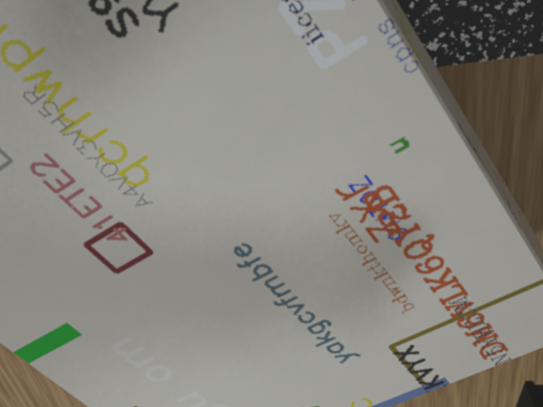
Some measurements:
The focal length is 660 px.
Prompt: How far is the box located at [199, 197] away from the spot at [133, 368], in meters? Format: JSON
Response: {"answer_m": 0.069}

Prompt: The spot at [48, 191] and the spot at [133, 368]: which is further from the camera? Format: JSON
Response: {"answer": "spot at [133, 368]"}

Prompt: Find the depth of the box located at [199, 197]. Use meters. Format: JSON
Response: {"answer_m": 0.162}

